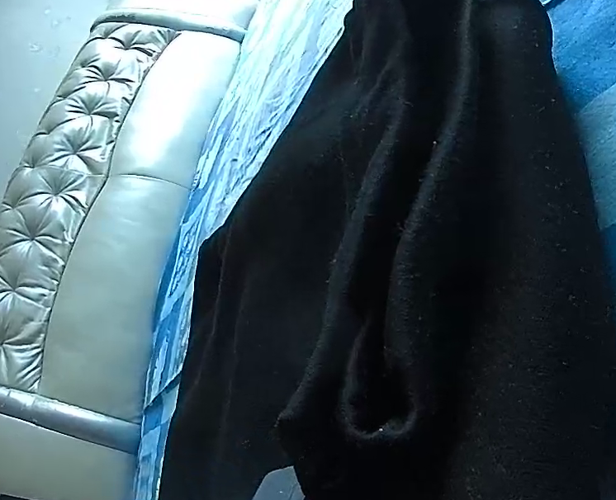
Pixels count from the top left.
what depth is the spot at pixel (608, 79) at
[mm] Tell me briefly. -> From where the picture was taken, the spot at pixel (608, 79) is about 123 mm away.
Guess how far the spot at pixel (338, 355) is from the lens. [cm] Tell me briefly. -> Measured from the camera, the spot at pixel (338, 355) is 10.0 cm away.
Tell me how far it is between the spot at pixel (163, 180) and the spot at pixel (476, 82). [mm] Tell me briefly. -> The distance from the spot at pixel (163, 180) to the spot at pixel (476, 82) is 1261 mm.
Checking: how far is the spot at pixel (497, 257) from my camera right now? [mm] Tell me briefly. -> The depth of the spot at pixel (497, 257) is 102 mm.
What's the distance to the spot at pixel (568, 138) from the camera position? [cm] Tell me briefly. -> The camera is separated from the spot at pixel (568, 138) by 11.3 cm.
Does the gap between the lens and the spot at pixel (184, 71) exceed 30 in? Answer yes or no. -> Yes.
